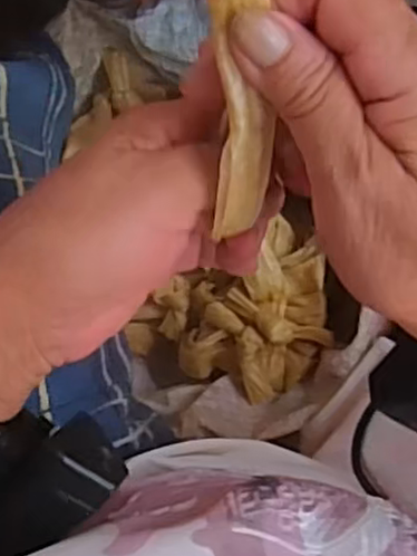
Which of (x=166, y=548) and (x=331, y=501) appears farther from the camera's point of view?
(x=331, y=501)

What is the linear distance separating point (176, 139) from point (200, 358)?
279mm

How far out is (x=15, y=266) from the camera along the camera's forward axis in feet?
0.73

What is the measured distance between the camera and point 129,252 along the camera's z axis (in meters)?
0.23

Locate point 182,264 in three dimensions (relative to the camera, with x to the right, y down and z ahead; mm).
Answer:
(-11, -6, 303)

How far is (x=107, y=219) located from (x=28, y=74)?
22.6 cm

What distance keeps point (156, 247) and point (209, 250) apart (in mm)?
72

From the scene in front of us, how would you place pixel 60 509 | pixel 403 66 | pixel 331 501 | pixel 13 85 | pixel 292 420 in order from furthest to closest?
1. pixel 292 420
2. pixel 13 85
3. pixel 331 501
4. pixel 60 509
5. pixel 403 66

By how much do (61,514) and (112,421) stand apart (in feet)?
0.52

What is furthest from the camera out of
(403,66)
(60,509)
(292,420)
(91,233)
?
(292,420)

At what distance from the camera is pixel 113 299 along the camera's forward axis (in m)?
0.24

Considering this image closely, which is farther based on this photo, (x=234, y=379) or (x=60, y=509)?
(x=234, y=379)

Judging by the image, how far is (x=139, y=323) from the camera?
541mm

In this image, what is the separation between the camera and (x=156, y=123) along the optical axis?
0.25 m

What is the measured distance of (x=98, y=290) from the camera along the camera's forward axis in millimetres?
233

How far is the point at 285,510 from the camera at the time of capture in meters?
0.28

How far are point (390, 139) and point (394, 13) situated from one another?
0.03 m

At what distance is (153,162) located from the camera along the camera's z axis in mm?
235

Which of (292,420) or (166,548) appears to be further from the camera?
(292,420)

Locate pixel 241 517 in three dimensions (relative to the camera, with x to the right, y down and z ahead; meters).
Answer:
(0.012, 0.085, 0.269)

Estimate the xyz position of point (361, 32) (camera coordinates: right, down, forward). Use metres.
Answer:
(0.040, -0.064, 0.195)

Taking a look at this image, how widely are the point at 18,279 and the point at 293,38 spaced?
0.10 meters

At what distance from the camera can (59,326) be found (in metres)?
0.24
